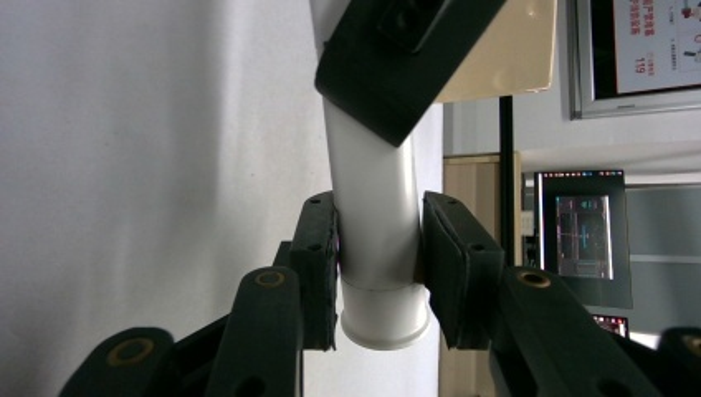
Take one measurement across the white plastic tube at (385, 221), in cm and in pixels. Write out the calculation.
Actual size ≈ 1.8 cm
Edge pixels: (340, 226), (417, 219)
Size in the image = √((417 - 340)² + (226 - 219)²) = 77 px
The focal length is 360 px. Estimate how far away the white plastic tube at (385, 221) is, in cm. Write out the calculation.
Depth = focal length · actual size / size in the image = 360 · 1.8 / 77 = 8.4 cm
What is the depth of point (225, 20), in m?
0.11
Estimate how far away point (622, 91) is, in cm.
136.4
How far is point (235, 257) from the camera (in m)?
0.12
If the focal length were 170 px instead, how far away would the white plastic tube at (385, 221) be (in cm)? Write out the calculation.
Depth = focal length · actual size / size in the image = 170 · 1.8 / 77 = 4.0 cm
